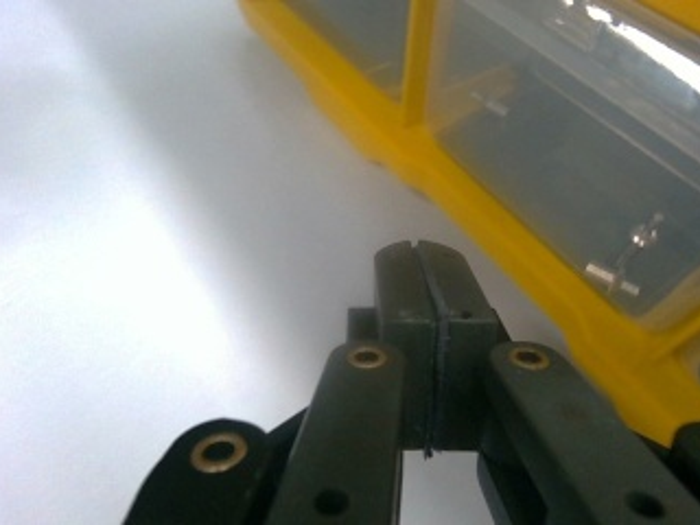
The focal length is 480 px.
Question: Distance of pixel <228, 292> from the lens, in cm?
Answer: Approximately 18.0 cm.

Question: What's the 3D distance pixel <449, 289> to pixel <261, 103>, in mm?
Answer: Approximately 178 mm.

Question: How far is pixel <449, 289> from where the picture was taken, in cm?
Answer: Approximately 9.0 cm.

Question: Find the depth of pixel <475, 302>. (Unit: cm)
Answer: Approximately 8.6 cm.

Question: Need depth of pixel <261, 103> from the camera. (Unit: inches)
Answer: Approximately 9.2 in.

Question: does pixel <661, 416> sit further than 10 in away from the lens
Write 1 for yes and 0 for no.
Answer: 0

